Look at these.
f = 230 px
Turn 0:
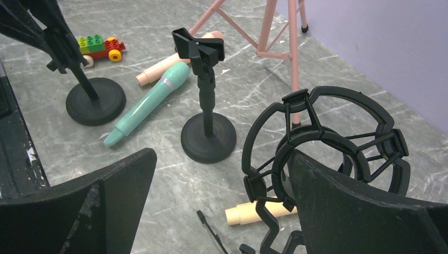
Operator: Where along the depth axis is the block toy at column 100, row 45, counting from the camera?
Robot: ~523 mm
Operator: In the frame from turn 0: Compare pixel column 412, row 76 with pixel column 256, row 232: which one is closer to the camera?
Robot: Pixel column 256, row 232
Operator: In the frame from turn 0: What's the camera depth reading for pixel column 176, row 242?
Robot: ~361 mm
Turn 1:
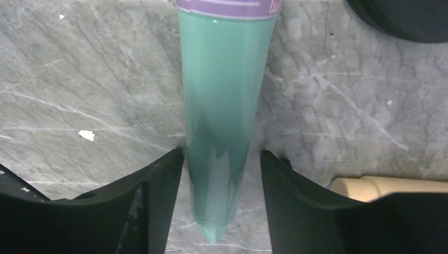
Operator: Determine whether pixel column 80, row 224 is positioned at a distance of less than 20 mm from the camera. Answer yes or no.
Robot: No
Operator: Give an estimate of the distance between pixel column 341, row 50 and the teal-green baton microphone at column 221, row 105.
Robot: ~67 mm
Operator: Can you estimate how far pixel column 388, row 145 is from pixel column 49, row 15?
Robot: ~203 mm
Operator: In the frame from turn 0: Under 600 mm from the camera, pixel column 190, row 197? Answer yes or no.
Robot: Yes
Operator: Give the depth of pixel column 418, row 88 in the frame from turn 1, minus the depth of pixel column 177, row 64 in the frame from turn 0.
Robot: -383 mm
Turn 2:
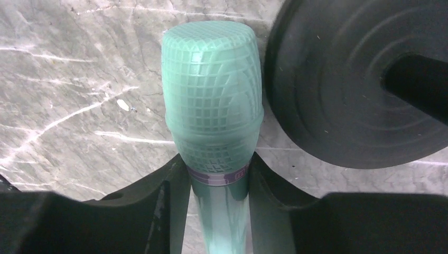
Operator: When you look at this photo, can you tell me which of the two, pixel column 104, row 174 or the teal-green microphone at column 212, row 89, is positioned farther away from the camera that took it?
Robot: Pixel column 104, row 174
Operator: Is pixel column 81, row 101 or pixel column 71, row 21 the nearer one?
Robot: Pixel column 71, row 21
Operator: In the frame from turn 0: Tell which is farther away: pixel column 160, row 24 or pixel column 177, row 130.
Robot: Pixel column 160, row 24
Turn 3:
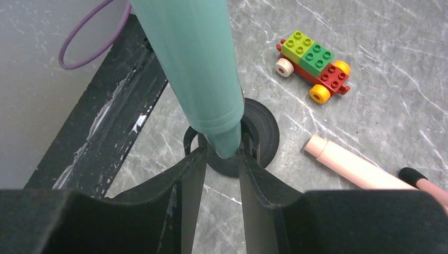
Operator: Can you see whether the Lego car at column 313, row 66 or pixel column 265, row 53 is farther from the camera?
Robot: Pixel column 265, row 53
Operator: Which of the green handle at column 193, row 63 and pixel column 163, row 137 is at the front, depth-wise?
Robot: The green handle at column 193, row 63
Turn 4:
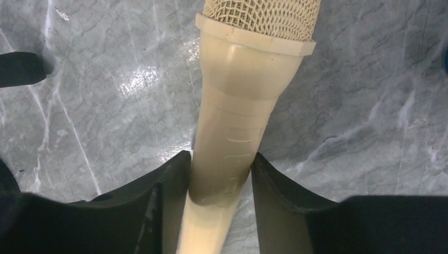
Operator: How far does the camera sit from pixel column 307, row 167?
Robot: ~150 mm
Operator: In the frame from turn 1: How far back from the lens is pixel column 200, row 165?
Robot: ~124 mm
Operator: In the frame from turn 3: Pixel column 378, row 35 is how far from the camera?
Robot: ~354 mm
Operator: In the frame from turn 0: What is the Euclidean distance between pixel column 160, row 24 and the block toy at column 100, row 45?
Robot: ~184 mm
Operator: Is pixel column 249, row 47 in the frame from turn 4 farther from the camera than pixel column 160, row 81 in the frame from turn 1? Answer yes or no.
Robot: No
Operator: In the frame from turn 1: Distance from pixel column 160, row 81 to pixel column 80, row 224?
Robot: ~84 mm
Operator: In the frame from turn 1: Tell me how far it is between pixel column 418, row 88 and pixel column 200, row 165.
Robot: ~128 mm
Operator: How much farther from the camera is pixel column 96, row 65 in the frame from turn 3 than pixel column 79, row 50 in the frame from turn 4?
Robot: 242 mm
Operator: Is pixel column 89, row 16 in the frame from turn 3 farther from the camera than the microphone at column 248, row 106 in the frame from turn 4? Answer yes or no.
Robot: Yes
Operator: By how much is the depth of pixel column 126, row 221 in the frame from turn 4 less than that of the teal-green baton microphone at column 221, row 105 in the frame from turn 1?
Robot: 39 mm
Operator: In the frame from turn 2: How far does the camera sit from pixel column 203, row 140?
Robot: ~102 mm
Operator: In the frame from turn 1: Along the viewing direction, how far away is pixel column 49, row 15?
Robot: ~101 mm
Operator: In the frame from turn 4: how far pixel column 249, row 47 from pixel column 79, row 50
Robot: ~116 mm
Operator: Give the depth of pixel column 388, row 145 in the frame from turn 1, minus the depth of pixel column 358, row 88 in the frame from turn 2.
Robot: 44 mm
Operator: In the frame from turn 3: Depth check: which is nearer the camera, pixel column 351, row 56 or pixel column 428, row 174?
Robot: Pixel column 428, row 174
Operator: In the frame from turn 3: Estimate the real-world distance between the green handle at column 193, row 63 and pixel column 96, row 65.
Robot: ~360 mm
